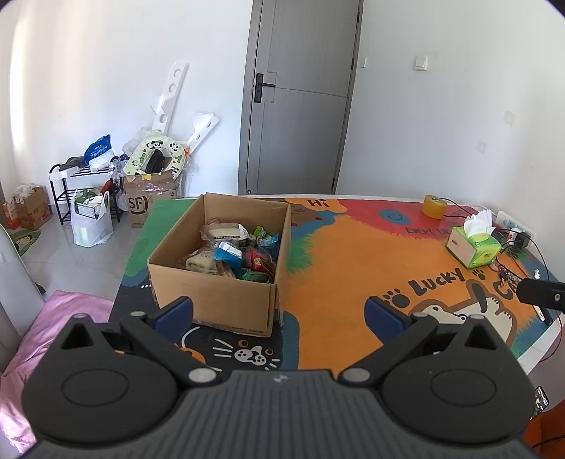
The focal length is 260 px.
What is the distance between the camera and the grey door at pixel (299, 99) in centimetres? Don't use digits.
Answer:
one hundred eighty-seven centimetres
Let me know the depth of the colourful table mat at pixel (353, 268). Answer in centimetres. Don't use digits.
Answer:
forty-eight centimetres
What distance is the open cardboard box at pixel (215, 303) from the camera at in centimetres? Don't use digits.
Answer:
twenty-nine centimetres
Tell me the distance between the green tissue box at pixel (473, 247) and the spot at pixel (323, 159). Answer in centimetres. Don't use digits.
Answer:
one hundred eighty-four centimetres
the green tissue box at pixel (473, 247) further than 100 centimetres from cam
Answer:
nope
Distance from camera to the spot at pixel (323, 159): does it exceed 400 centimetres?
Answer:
nope
